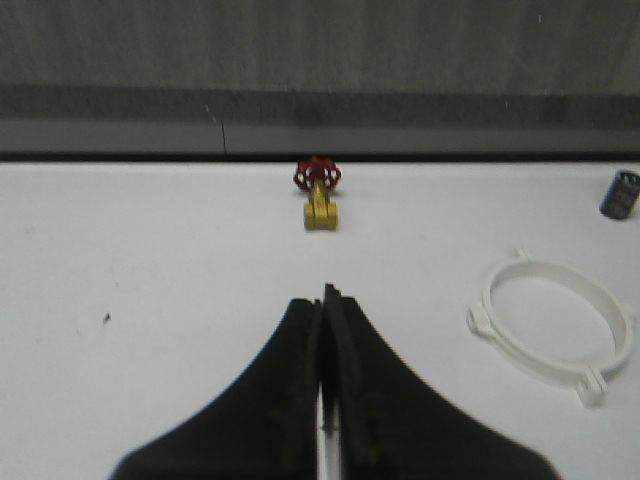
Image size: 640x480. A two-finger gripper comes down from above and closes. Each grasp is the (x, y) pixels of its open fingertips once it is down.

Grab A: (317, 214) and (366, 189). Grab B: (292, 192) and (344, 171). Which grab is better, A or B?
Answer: B

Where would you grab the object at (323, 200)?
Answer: [[291, 207], [346, 205]]

